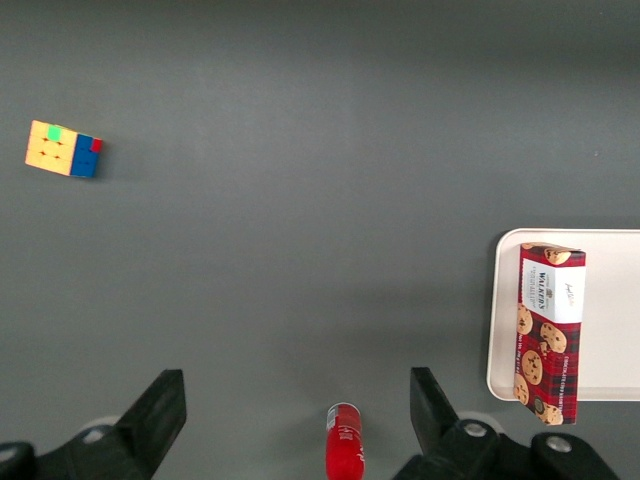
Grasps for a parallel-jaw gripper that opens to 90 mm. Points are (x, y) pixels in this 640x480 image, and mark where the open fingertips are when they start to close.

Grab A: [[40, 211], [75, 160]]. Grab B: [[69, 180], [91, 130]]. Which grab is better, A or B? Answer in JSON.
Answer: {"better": "B", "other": "finger_hits_object"}

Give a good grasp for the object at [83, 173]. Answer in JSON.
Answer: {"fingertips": [[53, 179], [86, 124]]}

